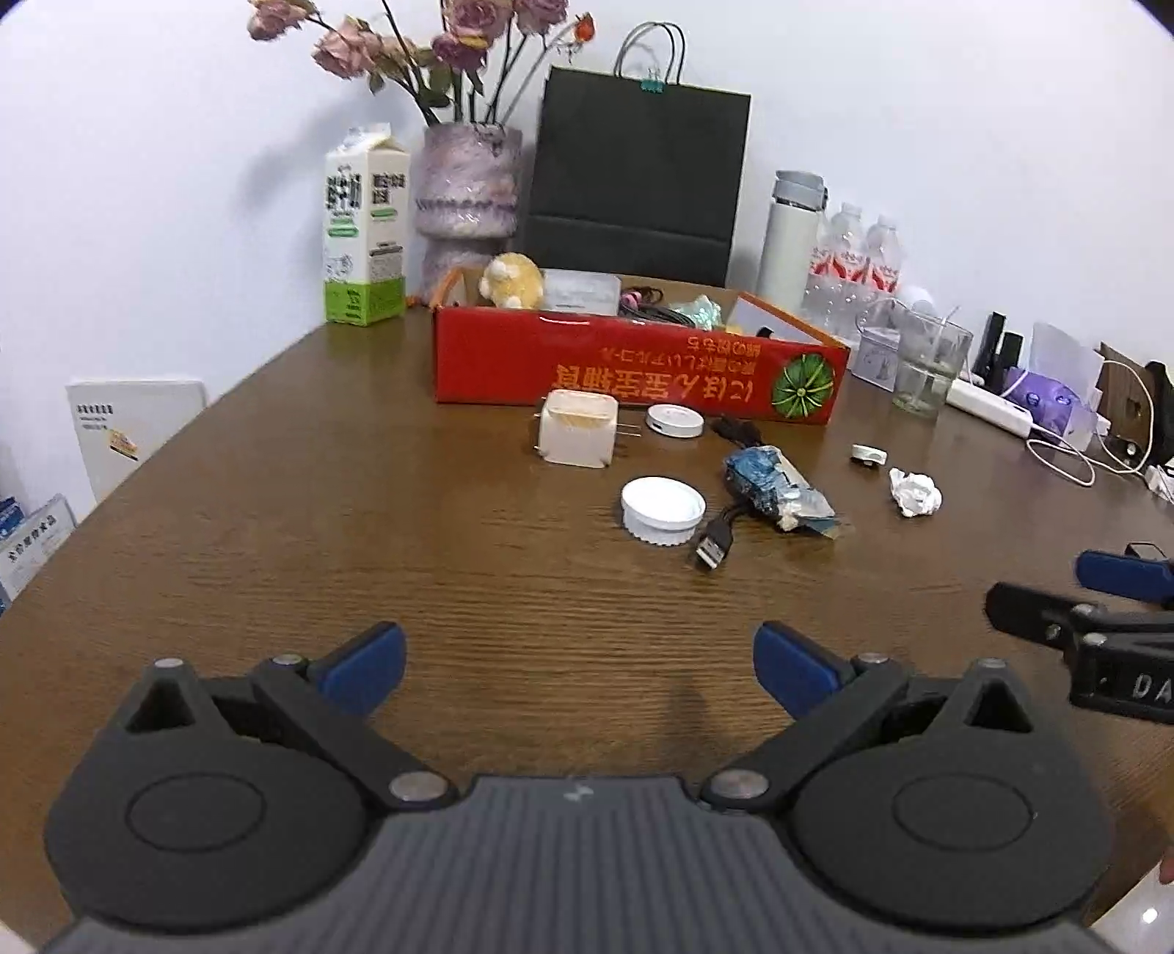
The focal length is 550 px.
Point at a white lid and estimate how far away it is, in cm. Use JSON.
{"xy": [661, 510], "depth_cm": 25.9}
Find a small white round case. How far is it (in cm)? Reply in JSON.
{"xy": [675, 419], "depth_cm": 37.9}
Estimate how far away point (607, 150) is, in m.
0.559
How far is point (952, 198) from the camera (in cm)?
64.8
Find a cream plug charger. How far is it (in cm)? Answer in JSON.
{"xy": [577, 426], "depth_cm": 30.8}
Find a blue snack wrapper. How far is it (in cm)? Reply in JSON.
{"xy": [777, 492], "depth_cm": 28.5}
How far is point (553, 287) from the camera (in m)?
0.434
